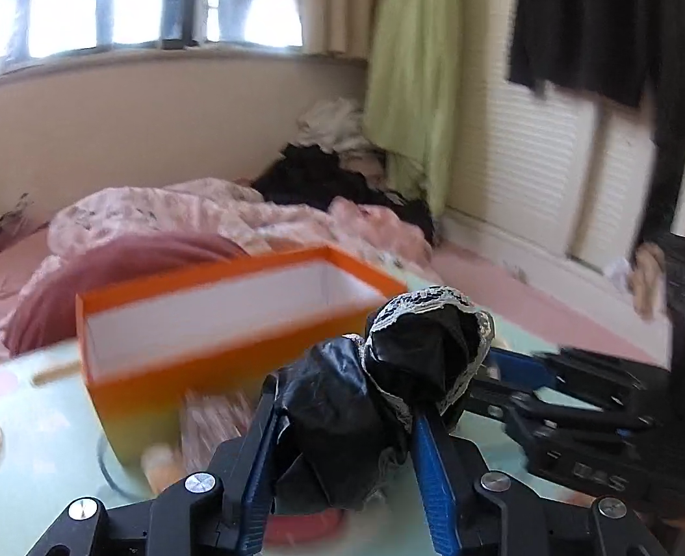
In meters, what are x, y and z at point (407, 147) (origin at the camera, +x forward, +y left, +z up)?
(1.255, -0.211, 0.431)

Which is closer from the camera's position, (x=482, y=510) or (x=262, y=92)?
(x=482, y=510)

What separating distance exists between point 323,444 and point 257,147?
1.479m

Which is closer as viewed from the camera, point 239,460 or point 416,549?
point 239,460

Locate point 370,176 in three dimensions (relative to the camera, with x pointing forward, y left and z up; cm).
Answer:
(139.6, -10.0, 36.5)

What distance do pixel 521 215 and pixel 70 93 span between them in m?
1.510

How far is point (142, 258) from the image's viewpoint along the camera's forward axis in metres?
0.397

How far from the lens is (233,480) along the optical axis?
0.236ft

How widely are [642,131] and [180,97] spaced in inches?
55.50

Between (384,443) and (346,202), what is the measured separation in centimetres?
89.8

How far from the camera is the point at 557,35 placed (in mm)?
731

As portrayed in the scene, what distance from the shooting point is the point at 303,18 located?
4.025 feet

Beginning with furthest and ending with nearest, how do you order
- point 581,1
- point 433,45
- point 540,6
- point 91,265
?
1. point 433,45
2. point 540,6
3. point 581,1
4. point 91,265

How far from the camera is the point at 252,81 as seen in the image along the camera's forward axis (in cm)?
133.2

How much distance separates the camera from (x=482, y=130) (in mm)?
1125

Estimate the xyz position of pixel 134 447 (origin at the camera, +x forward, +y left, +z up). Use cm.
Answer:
(20.1, 12.6, -10.0)

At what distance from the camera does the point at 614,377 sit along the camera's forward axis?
0.170 meters

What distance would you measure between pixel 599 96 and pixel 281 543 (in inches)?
42.78

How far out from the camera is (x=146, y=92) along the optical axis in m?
1.158

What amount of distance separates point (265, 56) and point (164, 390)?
1444 mm

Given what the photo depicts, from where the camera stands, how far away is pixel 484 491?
0.067 meters

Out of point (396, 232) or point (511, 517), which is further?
point (396, 232)

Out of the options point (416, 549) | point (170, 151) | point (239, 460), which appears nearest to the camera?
point (239, 460)
